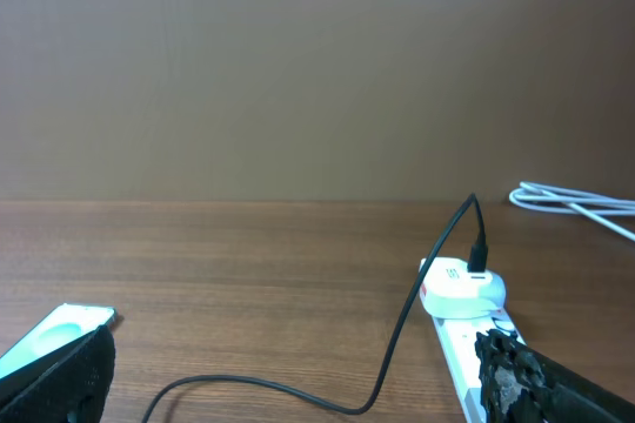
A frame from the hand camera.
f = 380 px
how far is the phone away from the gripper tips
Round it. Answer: 36 cm
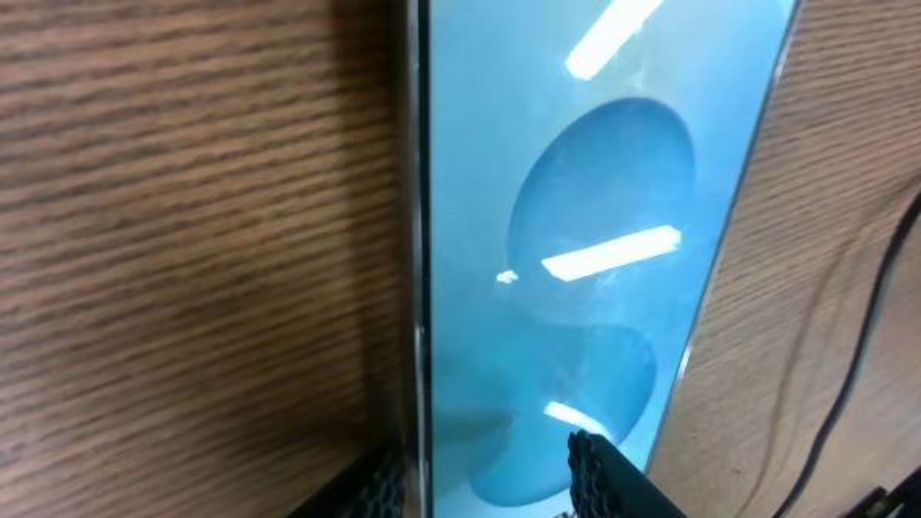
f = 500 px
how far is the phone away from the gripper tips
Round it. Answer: 7 cm
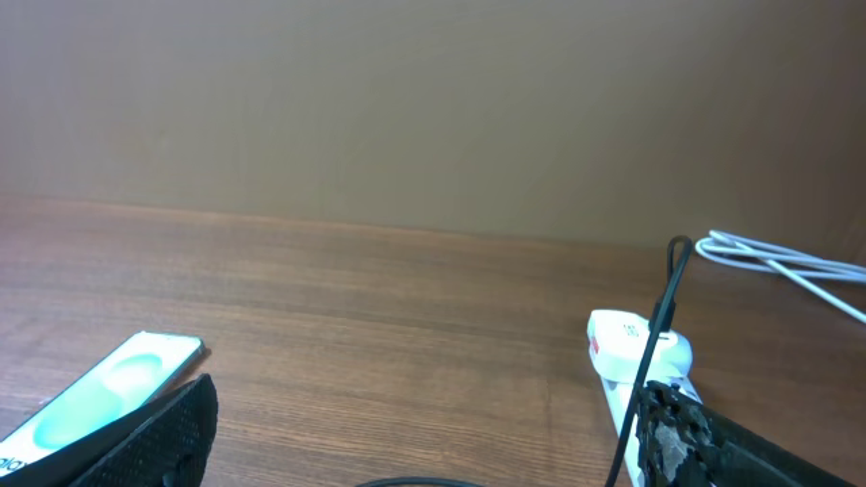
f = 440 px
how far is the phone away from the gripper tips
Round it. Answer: 35 cm
